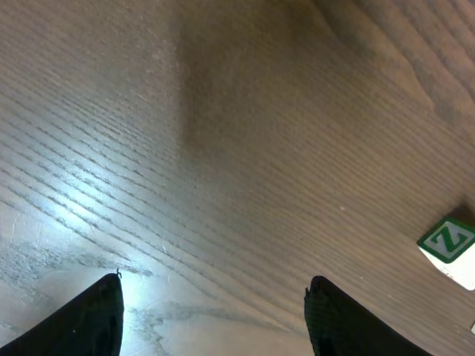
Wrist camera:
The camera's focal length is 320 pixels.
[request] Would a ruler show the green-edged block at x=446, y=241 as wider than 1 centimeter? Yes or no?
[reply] Yes
